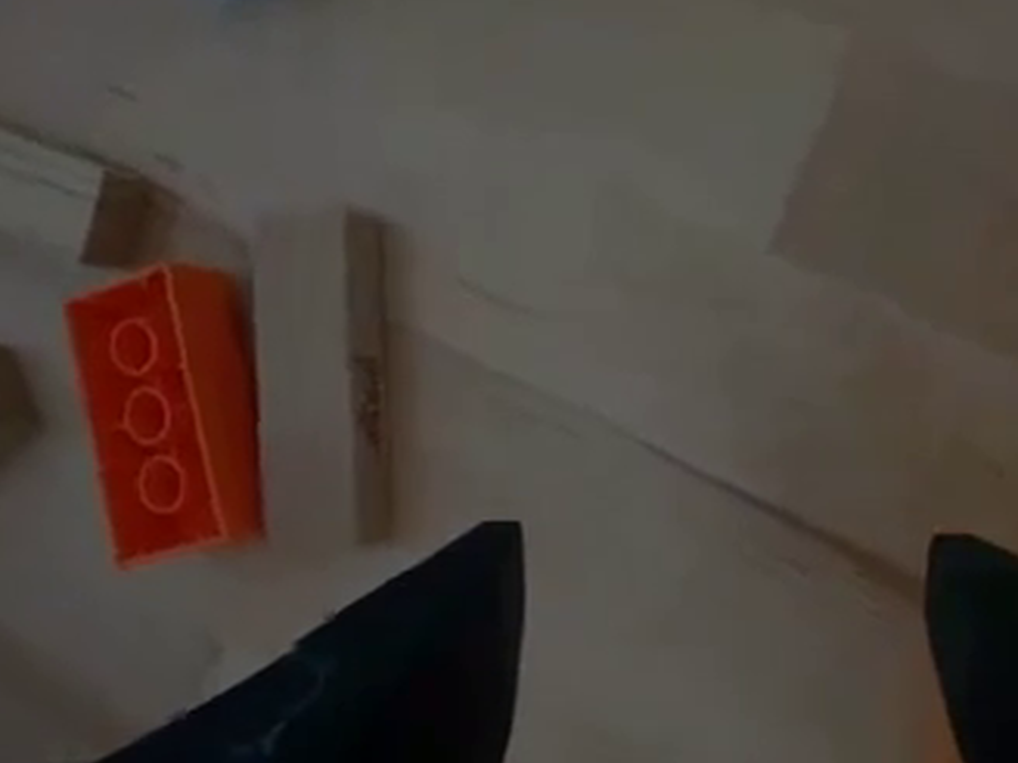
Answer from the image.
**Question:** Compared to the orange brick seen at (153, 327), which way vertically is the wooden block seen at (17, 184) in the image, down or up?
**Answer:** Up.

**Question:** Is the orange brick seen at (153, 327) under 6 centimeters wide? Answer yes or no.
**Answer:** Yes.

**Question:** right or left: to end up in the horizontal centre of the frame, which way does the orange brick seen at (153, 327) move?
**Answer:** Right.

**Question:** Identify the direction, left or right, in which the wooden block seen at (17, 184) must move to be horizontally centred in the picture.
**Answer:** Right.

